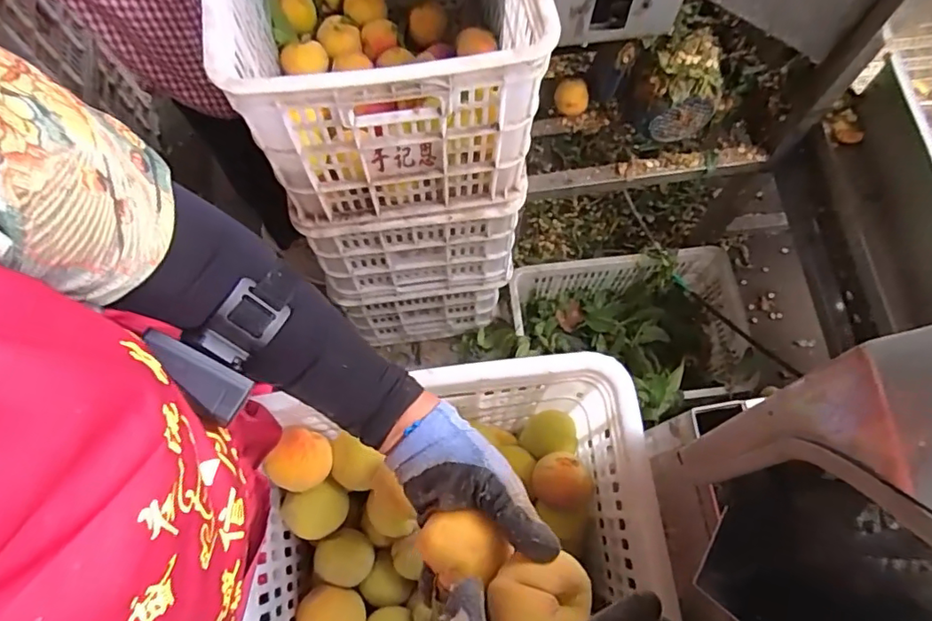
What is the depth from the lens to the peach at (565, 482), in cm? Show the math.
Opposite edges: (529, 482), (593, 482)
Actual size across the view ≈ 6.8 cm
Apparent size = 593 − 529 = 64 px
Focal length ≈ 550 px
Distance = focal length × actual size / apparent size = 550 × 6.8 / 64 = 58.4 cm
